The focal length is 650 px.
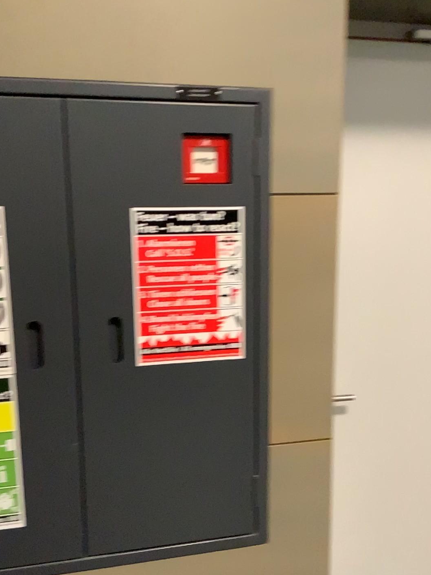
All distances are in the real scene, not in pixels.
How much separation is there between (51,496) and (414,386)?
1.17 metres

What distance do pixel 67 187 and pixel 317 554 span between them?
2.96 feet

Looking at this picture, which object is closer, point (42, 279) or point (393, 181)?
point (42, 279)

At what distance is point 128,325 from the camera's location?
121cm

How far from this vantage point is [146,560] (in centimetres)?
129

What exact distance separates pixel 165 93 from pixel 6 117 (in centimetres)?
27

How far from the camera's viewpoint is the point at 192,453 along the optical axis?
1.28 metres

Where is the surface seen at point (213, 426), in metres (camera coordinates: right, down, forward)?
(0.00, 0.28, 1.28)

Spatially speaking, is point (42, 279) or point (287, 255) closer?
point (42, 279)

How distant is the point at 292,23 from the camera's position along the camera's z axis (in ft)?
3.95

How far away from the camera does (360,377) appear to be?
6.23 feet

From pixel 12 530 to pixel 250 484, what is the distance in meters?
0.47

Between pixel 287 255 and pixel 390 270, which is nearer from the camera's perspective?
pixel 287 255

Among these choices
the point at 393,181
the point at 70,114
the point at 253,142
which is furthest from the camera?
the point at 393,181

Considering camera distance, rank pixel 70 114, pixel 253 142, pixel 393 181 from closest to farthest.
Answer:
pixel 70 114, pixel 253 142, pixel 393 181

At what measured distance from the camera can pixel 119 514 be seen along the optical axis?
126 centimetres

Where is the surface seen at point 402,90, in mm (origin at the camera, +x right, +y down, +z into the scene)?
(517, -543, 1800)

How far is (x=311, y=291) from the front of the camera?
126 centimetres

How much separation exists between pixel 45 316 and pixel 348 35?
3.66 ft

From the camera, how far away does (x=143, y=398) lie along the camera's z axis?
1239 mm

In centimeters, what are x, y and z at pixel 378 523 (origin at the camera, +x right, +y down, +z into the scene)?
(51, 74, 199)

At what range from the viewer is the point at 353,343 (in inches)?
74.0

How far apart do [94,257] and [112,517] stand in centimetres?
51
